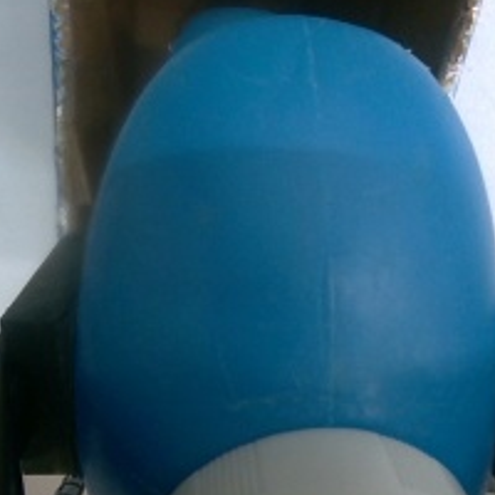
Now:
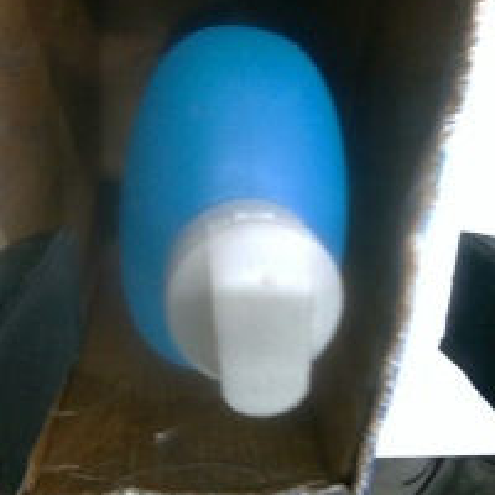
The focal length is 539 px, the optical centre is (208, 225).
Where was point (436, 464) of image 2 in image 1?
hidden
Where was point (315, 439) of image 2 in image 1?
hidden
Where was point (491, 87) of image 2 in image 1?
out of view
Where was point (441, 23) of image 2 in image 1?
out of view
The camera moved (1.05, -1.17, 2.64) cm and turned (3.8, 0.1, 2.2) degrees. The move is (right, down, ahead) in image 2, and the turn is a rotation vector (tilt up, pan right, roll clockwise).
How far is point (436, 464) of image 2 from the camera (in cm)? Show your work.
Match in image 1: hidden, so can't triangulate
Depth by eye ≈ 57.0 cm
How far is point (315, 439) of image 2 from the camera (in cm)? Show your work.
Match in image 1: hidden, so can't triangulate
Depth by eye ≈ 16.9 cm
